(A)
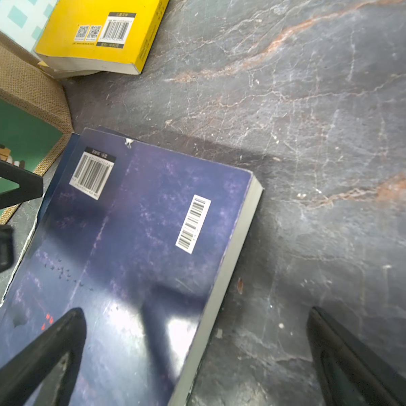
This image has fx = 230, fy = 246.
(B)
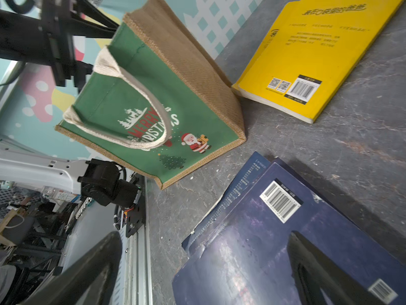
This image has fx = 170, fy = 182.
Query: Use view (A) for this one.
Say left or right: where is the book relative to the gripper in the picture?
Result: left
